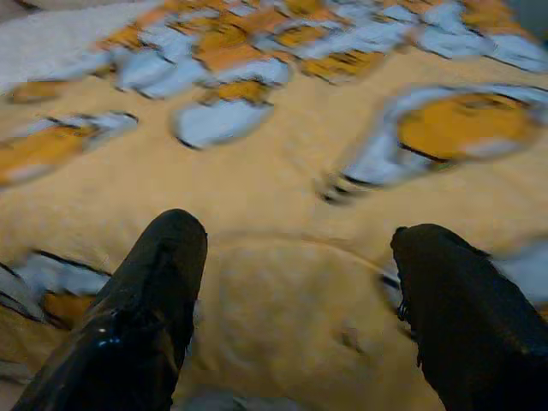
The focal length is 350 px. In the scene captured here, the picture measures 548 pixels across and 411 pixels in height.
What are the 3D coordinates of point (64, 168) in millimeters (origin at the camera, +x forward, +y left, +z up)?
(413, 248, 43)

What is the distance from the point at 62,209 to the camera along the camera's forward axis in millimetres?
374

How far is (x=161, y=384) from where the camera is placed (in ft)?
0.214

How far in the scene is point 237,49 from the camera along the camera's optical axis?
0.642 metres

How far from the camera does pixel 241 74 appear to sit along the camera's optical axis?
54.4 cm

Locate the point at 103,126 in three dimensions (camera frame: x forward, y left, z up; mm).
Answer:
(474, 232, 107)

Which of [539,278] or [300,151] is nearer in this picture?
[539,278]

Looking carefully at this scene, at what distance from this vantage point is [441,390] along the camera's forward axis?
0.075 meters

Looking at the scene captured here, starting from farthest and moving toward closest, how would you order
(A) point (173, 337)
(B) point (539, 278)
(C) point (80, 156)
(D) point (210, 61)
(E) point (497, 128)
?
(D) point (210, 61) > (C) point (80, 156) > (E) point (497, 128) > (B) point (539, 278) > (A) point (173, 337)

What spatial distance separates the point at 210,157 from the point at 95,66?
397mm

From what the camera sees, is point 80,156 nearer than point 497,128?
No

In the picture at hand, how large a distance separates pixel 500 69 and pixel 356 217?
31.3 cm

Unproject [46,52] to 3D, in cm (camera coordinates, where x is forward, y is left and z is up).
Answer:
(86.5, 56.6, 38.0)

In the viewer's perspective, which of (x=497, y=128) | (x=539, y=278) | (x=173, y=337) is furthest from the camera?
(x=497, y=128)

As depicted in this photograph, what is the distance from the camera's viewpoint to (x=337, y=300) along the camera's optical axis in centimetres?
29.7

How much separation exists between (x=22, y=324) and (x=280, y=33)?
0.657m

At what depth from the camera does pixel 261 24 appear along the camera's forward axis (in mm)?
754

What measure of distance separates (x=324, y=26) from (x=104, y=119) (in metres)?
0.469

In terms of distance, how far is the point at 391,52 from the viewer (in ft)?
1.730

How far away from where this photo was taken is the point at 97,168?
405 mm

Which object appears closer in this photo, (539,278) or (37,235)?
(539,278)

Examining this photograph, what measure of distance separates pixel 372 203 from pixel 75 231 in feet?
0.997

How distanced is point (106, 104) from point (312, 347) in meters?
0.451
